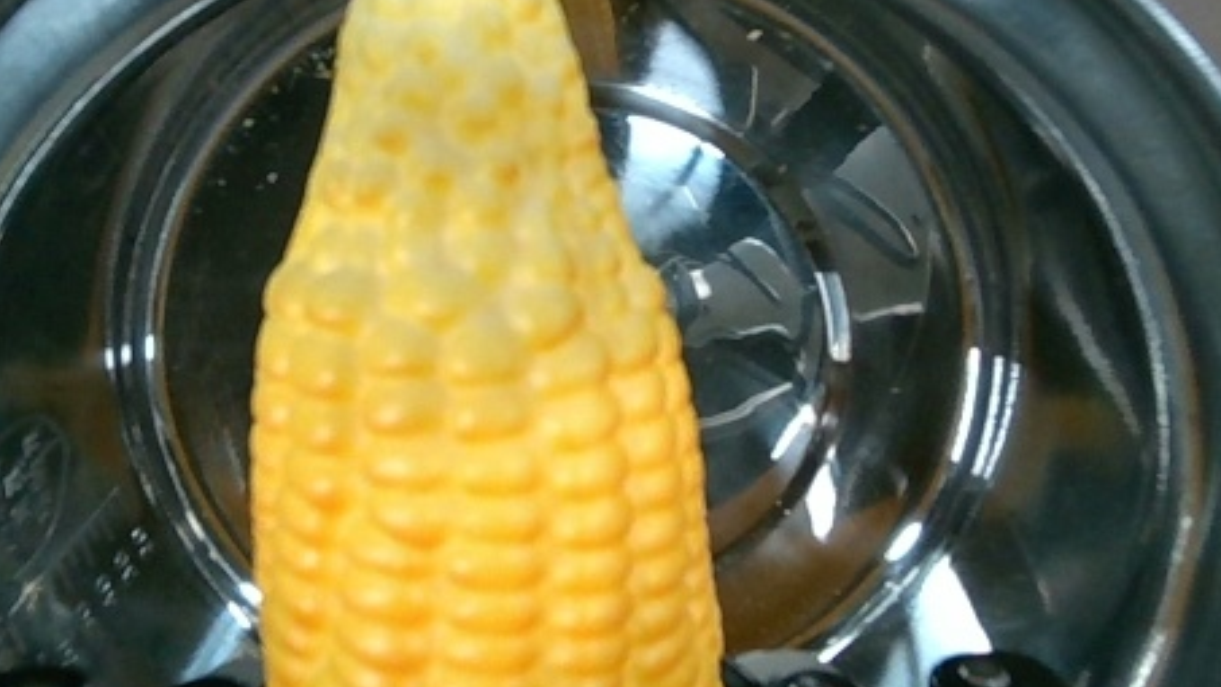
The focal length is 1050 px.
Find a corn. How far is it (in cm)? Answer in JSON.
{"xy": [491, 626], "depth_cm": 9.0}
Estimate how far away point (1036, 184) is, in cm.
18.8
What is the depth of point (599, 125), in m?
0.237
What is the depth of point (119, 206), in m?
0.196
